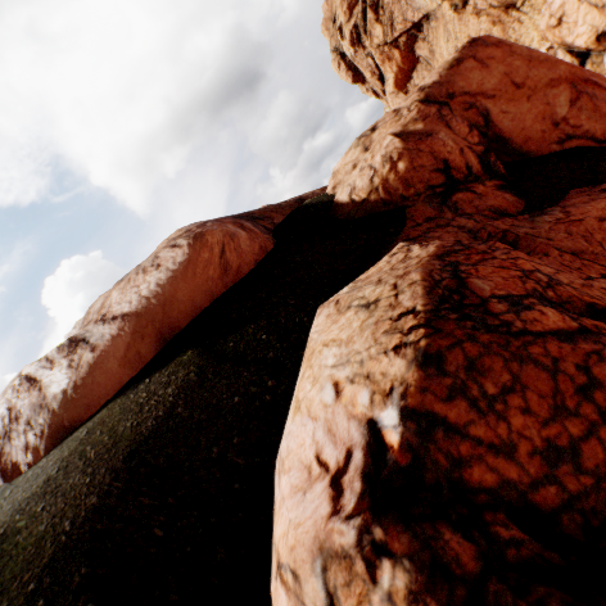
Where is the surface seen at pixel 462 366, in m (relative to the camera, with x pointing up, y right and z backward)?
(-0.41, 1.06, -2.82)

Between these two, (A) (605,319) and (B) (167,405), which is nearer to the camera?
(A) (605,319)

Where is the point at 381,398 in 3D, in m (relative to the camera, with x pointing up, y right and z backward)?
(-0.65, 0.54, -2.91)

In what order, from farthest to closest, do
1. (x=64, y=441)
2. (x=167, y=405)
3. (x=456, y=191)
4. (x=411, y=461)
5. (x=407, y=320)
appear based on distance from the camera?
(x=456, y=191) > (x=64, y=441) > (x=167, y=405) > (x=407, y=320) > (x=411, y=461)

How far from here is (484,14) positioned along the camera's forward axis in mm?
28114

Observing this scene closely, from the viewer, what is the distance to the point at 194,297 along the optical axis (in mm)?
6431

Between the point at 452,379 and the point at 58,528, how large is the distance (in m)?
3.98

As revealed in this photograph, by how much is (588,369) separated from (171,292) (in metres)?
5.35

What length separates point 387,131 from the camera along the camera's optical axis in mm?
7652

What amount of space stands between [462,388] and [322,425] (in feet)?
3.56

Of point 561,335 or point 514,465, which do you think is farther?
point 561,335

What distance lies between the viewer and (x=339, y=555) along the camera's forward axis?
254 centimetres

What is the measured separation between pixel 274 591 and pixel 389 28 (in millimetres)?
41147

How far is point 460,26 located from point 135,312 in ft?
111

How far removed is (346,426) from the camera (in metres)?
3.05

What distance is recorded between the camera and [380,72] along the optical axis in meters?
38.0

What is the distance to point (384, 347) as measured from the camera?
3.18 meters

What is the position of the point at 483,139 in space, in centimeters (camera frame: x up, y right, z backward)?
(304, 330, -753)

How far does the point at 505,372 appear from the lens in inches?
110

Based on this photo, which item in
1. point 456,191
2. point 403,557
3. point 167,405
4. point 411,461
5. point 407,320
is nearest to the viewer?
point 403,557

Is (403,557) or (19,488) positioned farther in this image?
(19,488)

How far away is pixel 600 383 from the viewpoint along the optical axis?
2728 mm

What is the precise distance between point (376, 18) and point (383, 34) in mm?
1524
